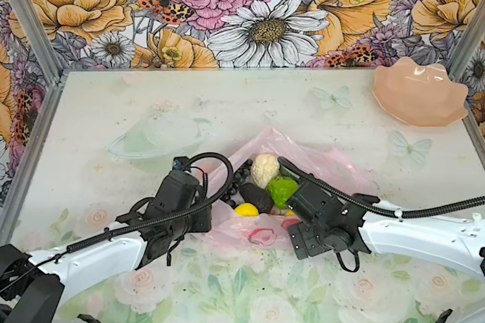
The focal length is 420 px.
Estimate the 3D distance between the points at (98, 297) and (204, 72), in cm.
66.5
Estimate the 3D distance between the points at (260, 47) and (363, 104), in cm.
33.4
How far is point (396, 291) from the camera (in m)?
0.85
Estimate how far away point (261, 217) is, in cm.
87.8
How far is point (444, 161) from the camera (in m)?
1.05
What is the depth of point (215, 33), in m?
1.18
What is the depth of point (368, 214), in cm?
61.8
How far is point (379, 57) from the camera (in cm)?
125.4
